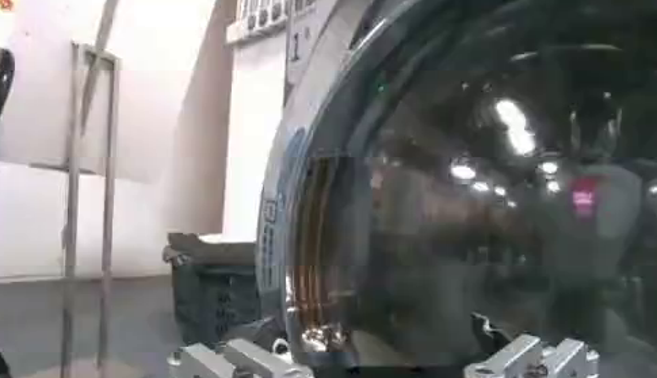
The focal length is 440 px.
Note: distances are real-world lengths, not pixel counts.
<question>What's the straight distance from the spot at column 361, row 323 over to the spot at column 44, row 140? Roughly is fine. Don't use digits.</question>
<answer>four feet</answer>
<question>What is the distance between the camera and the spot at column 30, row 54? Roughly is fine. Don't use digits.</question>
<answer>four feet</answer>
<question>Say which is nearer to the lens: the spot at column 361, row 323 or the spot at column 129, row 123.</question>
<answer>the spot at column 361, row 323</answer>
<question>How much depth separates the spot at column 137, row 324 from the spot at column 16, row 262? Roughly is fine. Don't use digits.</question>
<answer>two feet</answer>
